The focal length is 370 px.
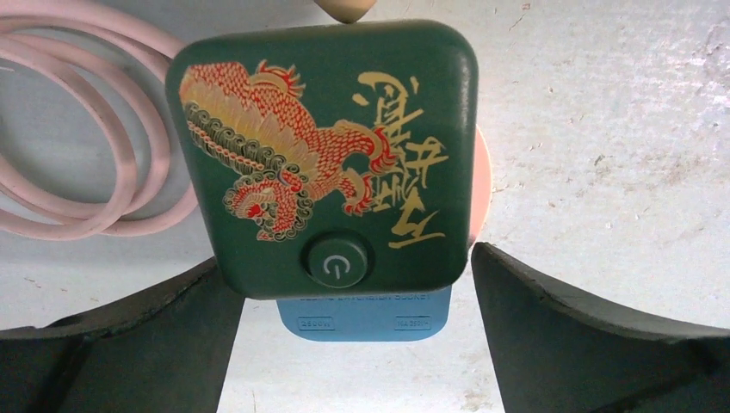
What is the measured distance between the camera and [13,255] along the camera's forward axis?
18.3 centimetres

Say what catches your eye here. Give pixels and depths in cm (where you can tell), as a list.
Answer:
- dark-green plug cube (327, 146): 6.7 cm
- blue adapter (366, 314): 13.1 cm
- pink cable (126, 155)
- round power button (337, 265): 7.7 cm

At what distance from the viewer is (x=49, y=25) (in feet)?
0.432

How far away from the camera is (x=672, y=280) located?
7.75 inches

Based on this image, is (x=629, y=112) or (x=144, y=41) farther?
(x=629, y=112)

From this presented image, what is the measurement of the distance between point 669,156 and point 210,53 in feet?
0.623

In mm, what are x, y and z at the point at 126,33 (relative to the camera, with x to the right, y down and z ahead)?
(-84, -61, 128)

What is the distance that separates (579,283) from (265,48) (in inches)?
7.90

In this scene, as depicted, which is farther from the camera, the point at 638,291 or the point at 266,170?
the point at 638,291

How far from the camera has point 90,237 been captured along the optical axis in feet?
0.584

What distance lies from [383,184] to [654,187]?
0.164 meters

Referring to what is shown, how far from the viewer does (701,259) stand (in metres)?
0.190

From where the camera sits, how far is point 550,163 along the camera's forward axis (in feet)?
0.537

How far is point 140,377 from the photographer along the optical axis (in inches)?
2.98

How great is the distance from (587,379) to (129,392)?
0.296ft

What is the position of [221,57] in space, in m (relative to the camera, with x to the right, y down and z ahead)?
(-0.024, -0.025, 0.061)

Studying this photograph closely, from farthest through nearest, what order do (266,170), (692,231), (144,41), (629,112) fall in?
(692,231) → (629,112) → (144,41) → (266,170)

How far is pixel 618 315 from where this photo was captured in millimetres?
76
